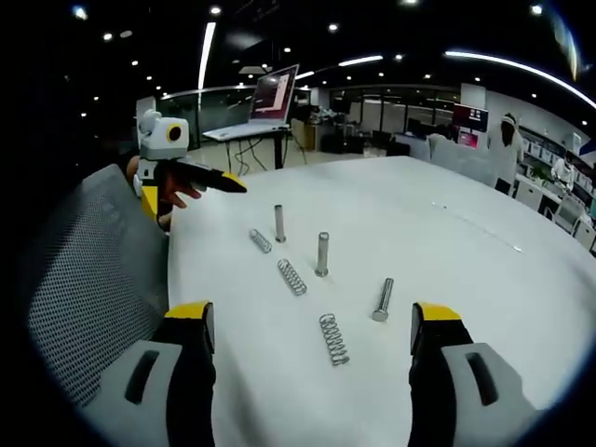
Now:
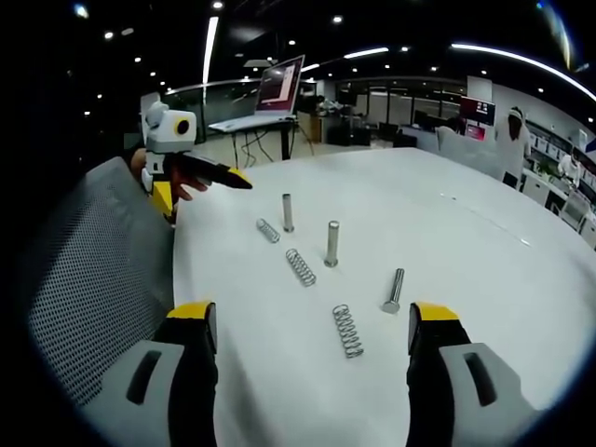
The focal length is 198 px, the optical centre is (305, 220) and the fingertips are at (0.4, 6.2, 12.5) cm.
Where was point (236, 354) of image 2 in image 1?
[232, 358]
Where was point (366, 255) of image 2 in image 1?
[356, 265]
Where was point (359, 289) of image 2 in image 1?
[349, 298]
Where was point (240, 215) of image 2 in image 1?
[233, 225]
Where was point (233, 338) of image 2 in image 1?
[229, 342]
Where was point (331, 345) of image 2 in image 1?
[319, 352]
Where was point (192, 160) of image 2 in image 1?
[186, 167]
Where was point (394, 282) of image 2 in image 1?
[383, 291]
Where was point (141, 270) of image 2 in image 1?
[135, 276]
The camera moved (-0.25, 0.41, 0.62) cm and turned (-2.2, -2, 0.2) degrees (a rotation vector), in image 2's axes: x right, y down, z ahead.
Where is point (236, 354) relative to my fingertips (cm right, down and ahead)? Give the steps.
In image 1: (232, 358)
Lens distortion: too large to triangulate
Estimated depth ~ 13.6 cm
Right of the camera ~ -6.0 cm
Down from the camera ~ 11.7 cm
From the fingertips = (right, down, depth) - fingertips = (-6.0, 11.7, 13.6) - (0.4, 6.2, 12.5) = (-6.4, 5.5, 1.1) cm
Between the fingers? no
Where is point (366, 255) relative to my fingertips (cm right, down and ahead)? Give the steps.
In image 1: (356, 265)
Lens distortion: small
Without the rotation = (356, 265) rotated by (2.2, 2, -0.2) degrees = (363, 257)
Disparity in x = 363 - 366 = -3 px, too small to triangulate
Estimated depth ~ 24.7 cm
Right of the camera ~ 8.0 cm
Down from the camera ~ 4.6 cm
From the fingertips = (right, down, depth) - fingertips = (8.0, 4.6, 24.7) - (0.4, 6.2, 12.5) = (7.6, -1.6, 12.2) cm
Between the fingers? no
